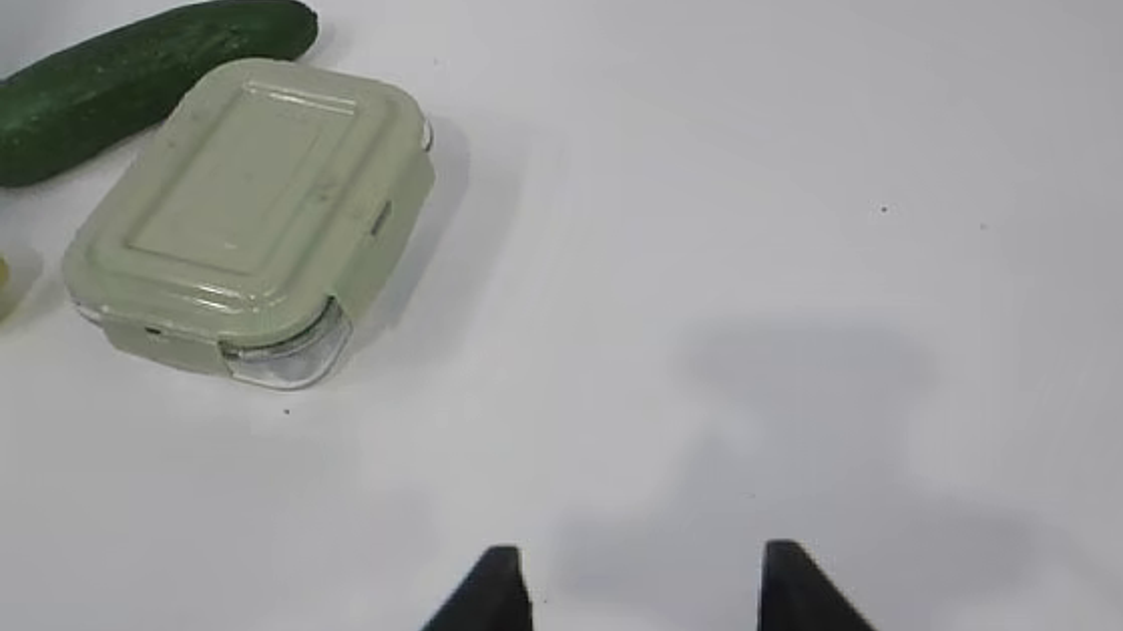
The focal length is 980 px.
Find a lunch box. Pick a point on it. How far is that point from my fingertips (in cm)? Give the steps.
Where the fingertips would meet: at (638, 612), depth ~ 12.1 cm
Lunch box: at (246, 218), depth ~ 36.9 cm
Ahead = object depth - fingertip depth = 36.9 - 12.1 = 24.8 cm
Right of the fingertips ~ -14.8 cm
Down from the fingertips ~ -9.5 cm
Distance = sqrt(ahead**2 + right**2 + down**2) = sqrt(24.8**2 + (-14.8)**2 + (-9.5)**2) = 30.4 cm
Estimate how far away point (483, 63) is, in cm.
50.9
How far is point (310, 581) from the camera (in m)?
0.356
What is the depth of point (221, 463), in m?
0.380
